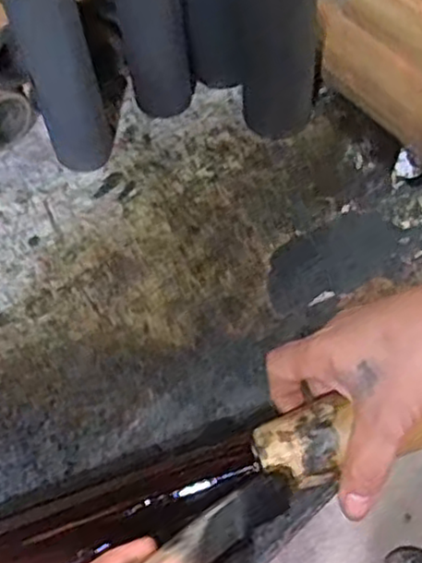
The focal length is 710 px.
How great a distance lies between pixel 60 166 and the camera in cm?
60.0

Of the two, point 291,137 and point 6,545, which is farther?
point 291,137

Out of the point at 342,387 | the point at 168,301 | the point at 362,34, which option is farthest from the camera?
the point at 362,34

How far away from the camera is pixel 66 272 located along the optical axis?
544mm

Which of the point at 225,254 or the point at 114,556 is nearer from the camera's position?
the point at 114,556

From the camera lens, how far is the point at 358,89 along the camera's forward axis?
23.04 inches

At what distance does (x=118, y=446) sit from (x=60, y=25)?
28.1cm

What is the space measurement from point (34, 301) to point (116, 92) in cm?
21.8

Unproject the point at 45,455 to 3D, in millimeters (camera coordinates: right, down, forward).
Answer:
(-110, 116, 469)

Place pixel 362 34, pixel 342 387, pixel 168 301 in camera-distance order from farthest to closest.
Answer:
pixel 362 34 → pixel 168 301 → pixel 342 387

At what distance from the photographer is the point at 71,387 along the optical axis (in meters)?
0.492

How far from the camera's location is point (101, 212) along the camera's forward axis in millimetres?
573

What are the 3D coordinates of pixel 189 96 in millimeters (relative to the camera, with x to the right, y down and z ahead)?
(-18, -159, 617)

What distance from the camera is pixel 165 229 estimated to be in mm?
557

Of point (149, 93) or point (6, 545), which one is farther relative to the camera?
point (149, 93)

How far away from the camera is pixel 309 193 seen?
1.851ft

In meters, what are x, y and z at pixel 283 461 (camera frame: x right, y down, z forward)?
(0.039, 0.098, 0.380)

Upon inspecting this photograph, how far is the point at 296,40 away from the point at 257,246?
0.155 metres

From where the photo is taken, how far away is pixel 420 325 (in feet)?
1.117

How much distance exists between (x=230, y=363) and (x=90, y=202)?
0.609 ft

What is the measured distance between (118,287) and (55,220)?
3.42 inches

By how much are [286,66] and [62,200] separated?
208mm

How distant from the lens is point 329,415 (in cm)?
38.7
